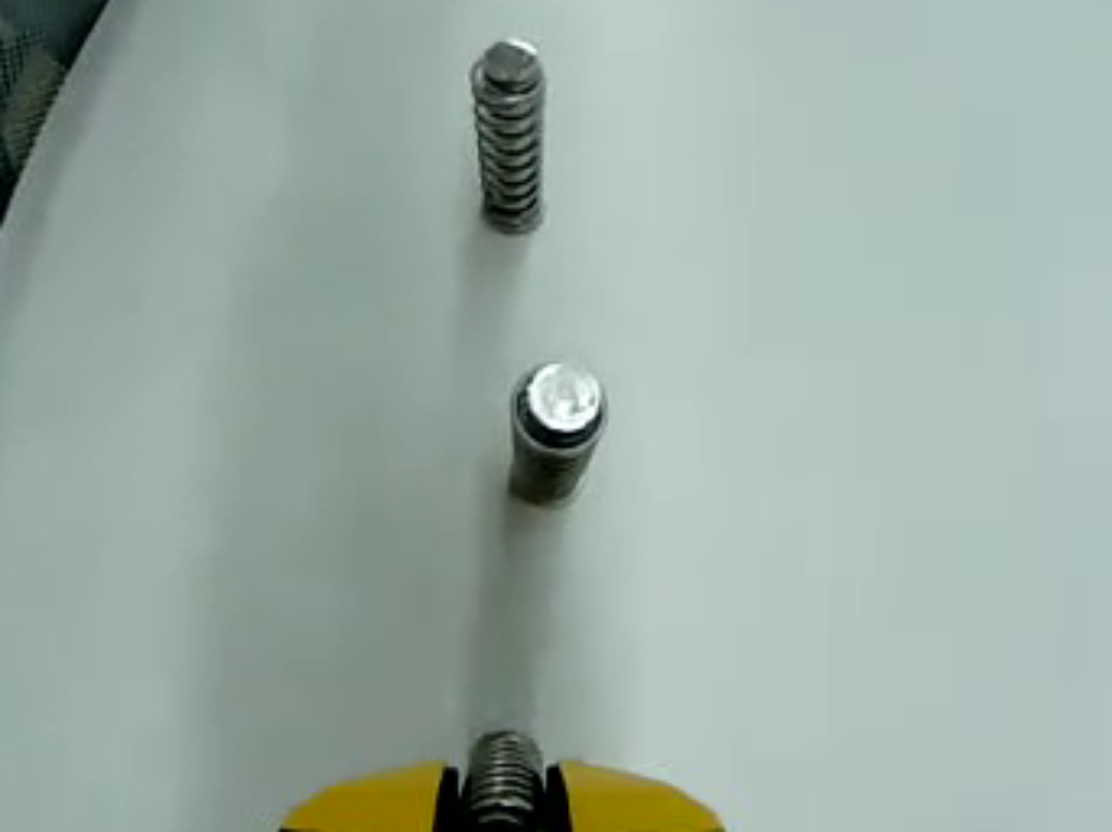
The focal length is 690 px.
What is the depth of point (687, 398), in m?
0.168
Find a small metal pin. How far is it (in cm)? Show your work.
Position in the image: (560, 404)
Endpoints: (515, 435), (596, 435)
Apparent span = 596 − 515 = 81 px
Physical span ≈ 1.3 cm
Distance = focal length × physical span ÷ apparent span = 690 × 1.3 ÷ 81 = 11.1 cm
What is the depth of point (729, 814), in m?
0.143
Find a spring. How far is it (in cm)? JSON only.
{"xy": [508, 82], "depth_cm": 12.5}
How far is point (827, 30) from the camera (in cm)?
20.3
